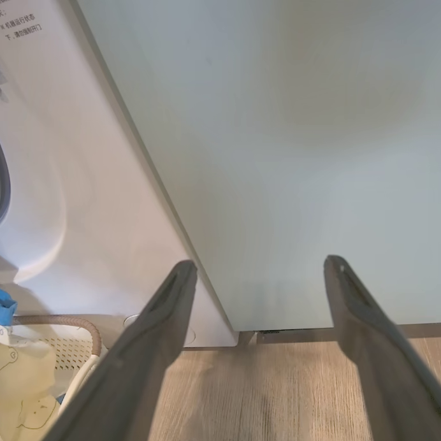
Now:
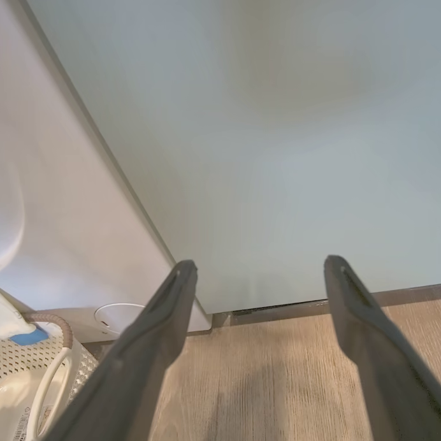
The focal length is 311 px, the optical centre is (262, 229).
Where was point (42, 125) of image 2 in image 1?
[89, 137]
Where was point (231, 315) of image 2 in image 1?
[258, 333]
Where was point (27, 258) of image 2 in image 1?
[64, 263]
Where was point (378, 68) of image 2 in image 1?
out of view
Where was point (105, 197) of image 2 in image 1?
[144, 211]
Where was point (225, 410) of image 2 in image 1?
[247, 433]
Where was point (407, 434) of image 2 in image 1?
on the gripper
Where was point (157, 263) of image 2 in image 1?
hidden
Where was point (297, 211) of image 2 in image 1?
[339, 235]
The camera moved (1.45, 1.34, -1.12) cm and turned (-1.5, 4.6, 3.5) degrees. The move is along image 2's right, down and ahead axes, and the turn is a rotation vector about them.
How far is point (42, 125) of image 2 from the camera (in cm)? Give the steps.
Match in image 1: (89, 137)
Lens distortion: too large to triangulate
Depth: about 25.1 cm
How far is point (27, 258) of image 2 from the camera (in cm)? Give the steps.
Match in image 1: (64, 263)
Lens distortion: too large to triangulate
Depth: about 36.8 cm
